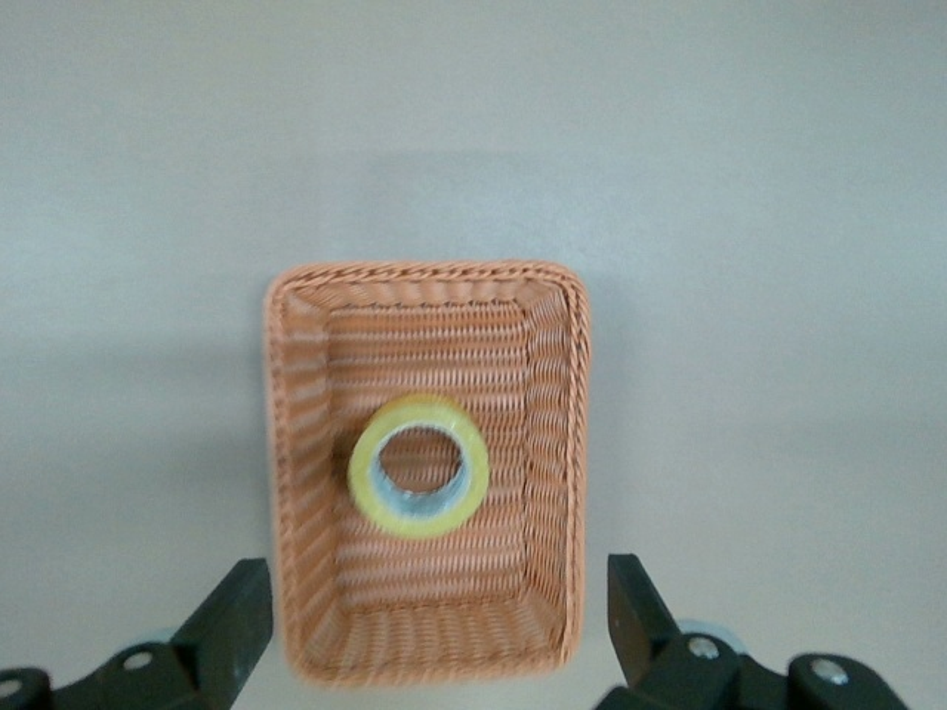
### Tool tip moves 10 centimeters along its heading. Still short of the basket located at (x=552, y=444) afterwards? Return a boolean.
true

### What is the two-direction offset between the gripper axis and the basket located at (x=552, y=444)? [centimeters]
You'd move 7.6 centimeters right and 4.7 centimeters down.

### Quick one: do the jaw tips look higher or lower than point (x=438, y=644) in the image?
The jaw tips are higher in the image.

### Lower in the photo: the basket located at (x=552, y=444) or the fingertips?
The fingertips are lower in the photo.

